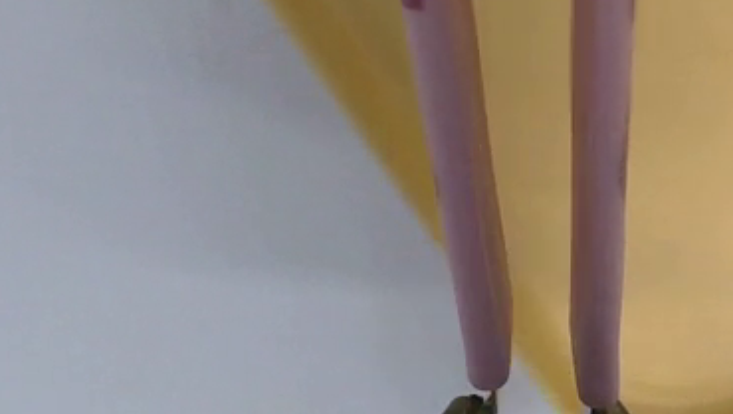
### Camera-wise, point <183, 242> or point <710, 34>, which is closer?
Point <710, 34>.

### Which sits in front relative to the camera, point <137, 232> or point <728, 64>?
Point <728, 64>.

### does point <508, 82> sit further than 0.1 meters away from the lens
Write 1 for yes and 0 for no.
1

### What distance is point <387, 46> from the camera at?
0.172 meters.

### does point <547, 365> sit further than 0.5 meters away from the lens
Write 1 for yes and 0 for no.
0

